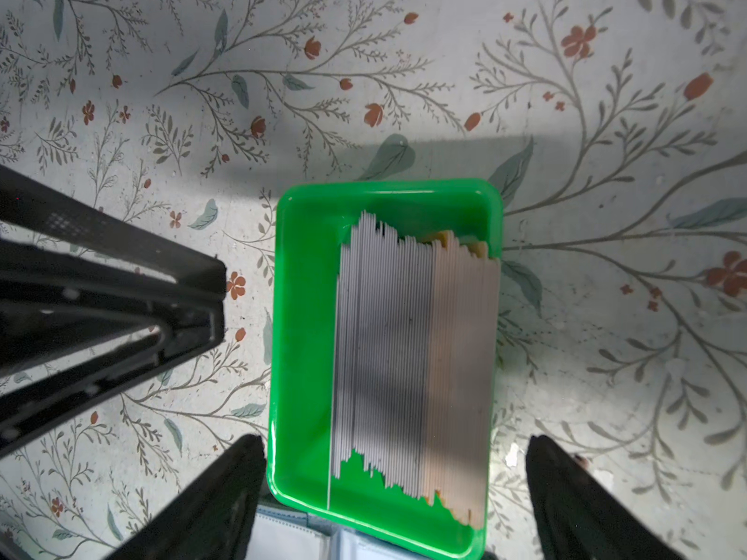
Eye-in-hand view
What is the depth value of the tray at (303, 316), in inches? It's roughly 5.8 inches from the lens.
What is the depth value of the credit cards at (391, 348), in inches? It's roughly 4.5 inches from the lens.
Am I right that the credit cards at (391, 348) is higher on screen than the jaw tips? Yes.
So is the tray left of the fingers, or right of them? Going by the photo, left.
